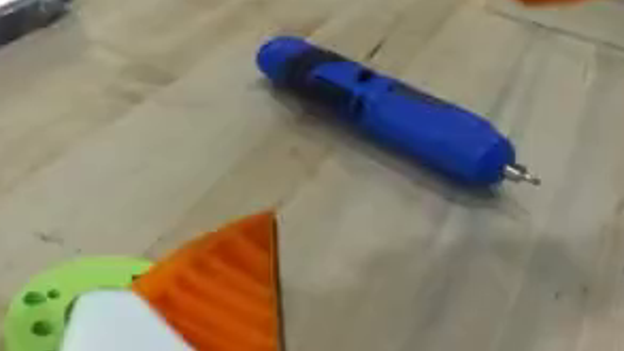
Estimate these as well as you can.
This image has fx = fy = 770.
**From where the camera sits, does the screwdriver located at column 390, row 111 lie nearer than the spot at pixel column 258, row 296? Write 1 for yes and 0 for no.**
0

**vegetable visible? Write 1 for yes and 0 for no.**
0

**Next, the distance between the spot at pixel column 369, row 103 and the spot at pixel column 194, row 56.**
15.9 cm

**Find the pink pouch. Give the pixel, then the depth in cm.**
I can't spot any pink pouch.

